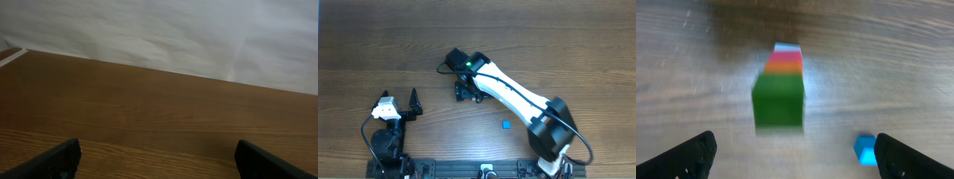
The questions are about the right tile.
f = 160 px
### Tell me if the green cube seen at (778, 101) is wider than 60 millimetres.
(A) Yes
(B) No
B

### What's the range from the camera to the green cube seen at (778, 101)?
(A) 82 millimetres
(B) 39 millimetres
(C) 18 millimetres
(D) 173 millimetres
A

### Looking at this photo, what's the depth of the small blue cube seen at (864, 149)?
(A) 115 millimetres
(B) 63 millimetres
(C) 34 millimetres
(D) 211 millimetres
D

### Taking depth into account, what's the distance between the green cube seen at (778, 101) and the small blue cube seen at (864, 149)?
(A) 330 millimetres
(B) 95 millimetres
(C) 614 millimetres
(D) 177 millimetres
D

